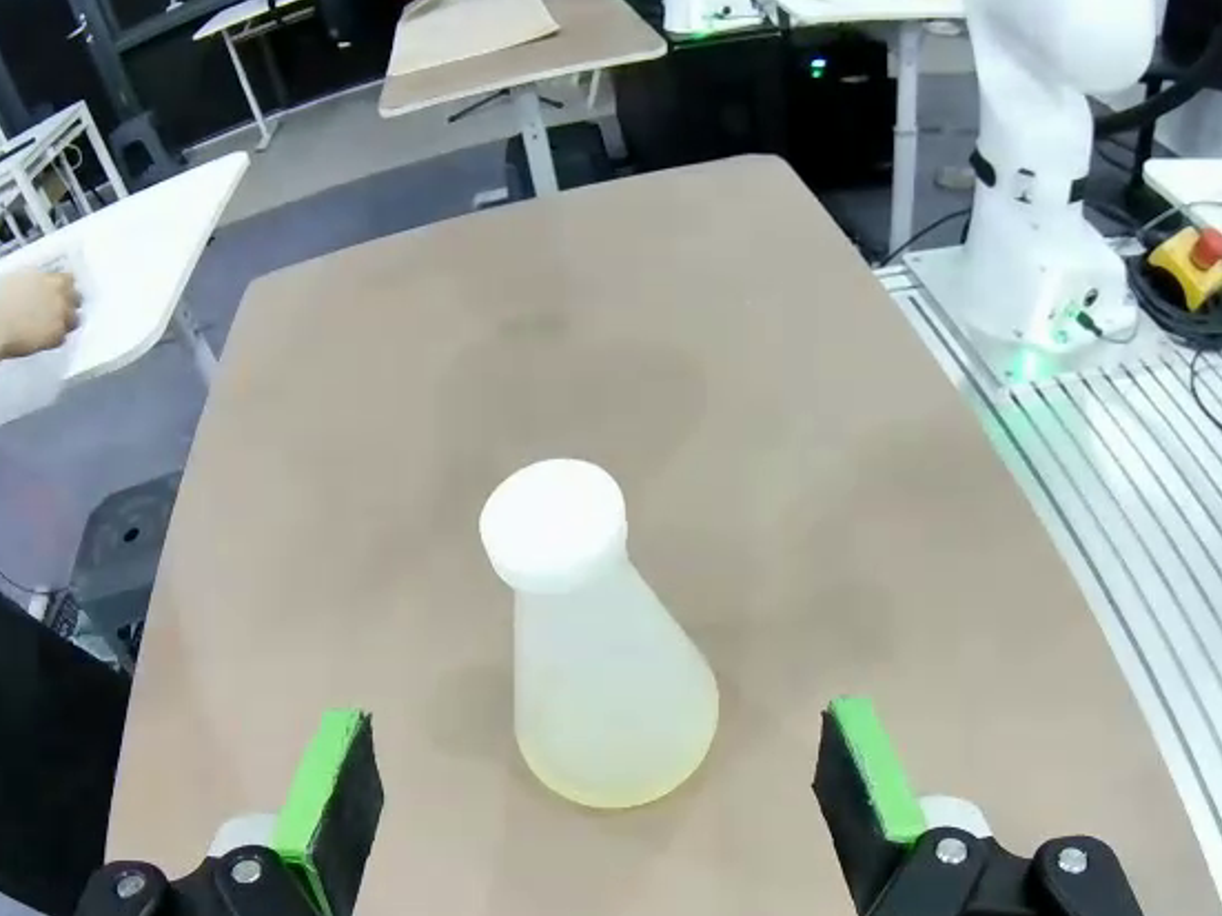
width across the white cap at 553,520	2 inches
